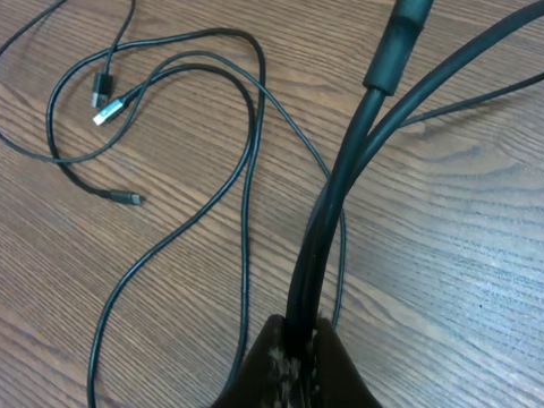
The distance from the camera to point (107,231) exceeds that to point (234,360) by 5.2 cm.
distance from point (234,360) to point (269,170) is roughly 14.0 cm
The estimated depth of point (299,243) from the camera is 26.5 cm.
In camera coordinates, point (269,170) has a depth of 28.5 cm.
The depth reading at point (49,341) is 30.5 cm.
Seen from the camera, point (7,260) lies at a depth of 33.5 cm.
